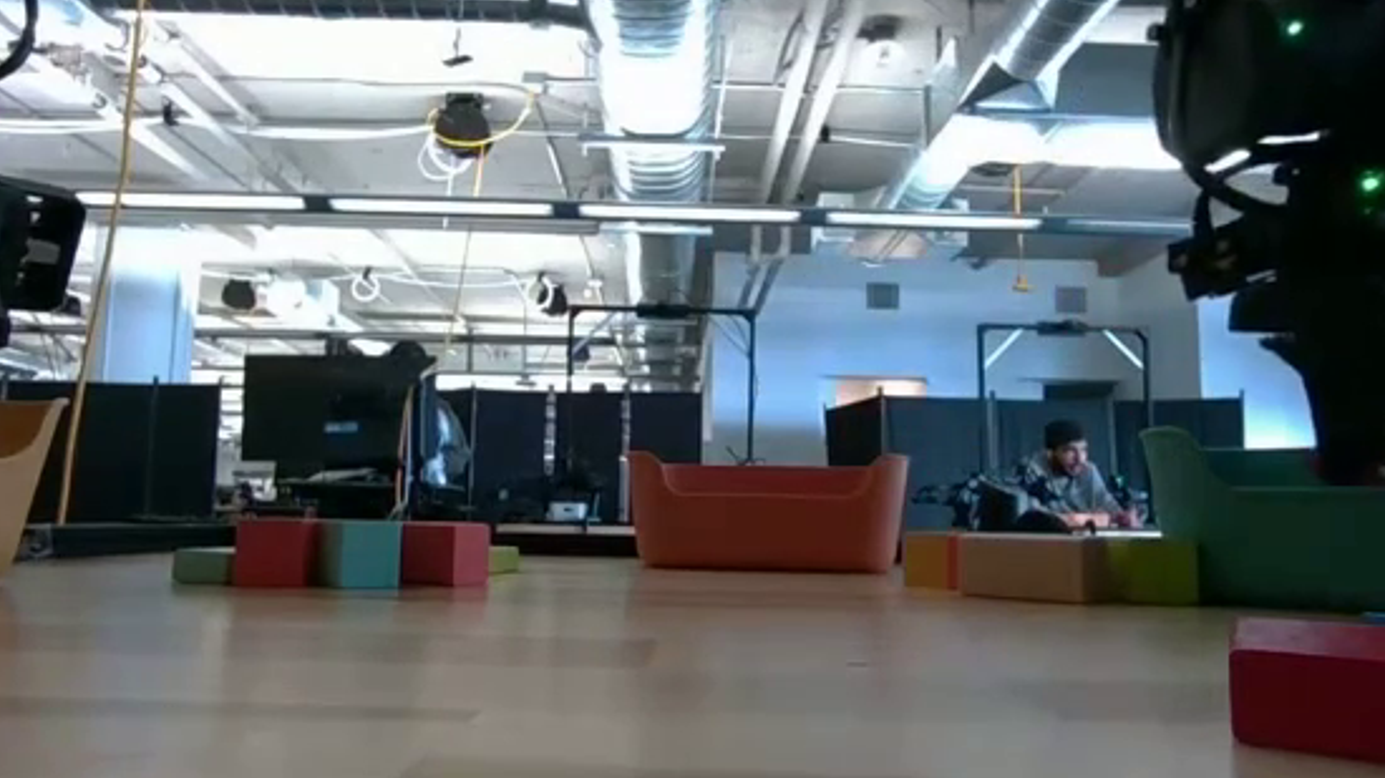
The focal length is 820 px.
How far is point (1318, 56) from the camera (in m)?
0.317
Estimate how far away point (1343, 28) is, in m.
0.317
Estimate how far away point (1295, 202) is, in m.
0.375
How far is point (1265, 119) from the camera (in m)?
0.331
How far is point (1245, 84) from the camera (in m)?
0.318
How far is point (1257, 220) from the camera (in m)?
0.387
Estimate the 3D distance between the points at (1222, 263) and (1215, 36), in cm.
10.5
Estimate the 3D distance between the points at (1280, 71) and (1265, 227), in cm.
9.2
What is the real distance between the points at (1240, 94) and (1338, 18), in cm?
4.5
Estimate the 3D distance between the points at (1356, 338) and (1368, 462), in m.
0.092
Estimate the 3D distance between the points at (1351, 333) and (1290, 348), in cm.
4.9
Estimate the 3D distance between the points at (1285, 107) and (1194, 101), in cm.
3.2
